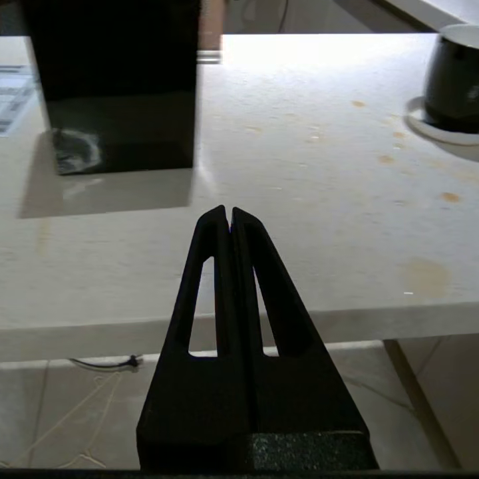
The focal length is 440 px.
Is the spill less than 2 cm in width?
nope

Which side of the image should the spill move toward to become horizontally centred?
left

